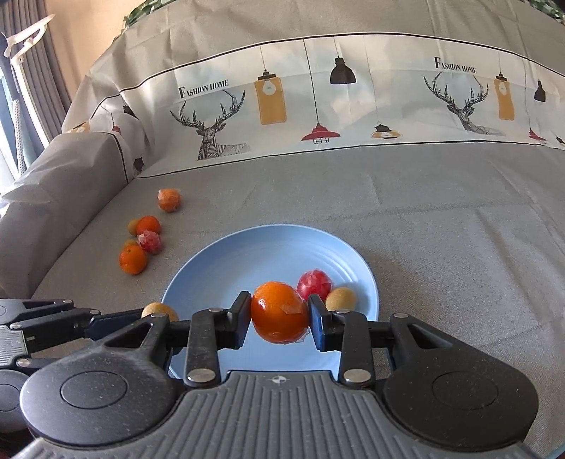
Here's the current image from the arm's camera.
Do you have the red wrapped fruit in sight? Yes
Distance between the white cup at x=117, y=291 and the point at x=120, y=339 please I don't see a white cup.
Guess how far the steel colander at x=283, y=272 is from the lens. I can't find the steel colander in this picture.
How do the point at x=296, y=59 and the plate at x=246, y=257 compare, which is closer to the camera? The plate at x=246, y=257
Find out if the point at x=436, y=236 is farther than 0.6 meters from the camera No
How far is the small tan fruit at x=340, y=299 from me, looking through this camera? 0.207 meters
